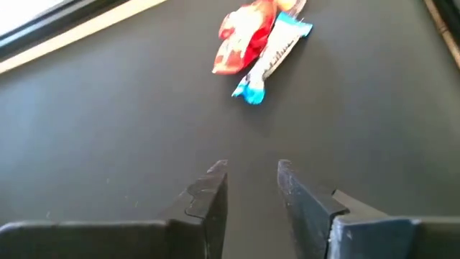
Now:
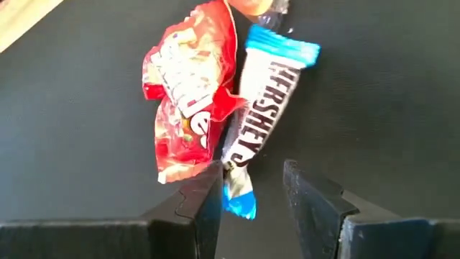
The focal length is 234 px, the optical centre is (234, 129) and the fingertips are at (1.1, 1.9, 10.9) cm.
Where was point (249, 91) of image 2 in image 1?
[270, 45]
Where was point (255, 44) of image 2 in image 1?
[281, 18]
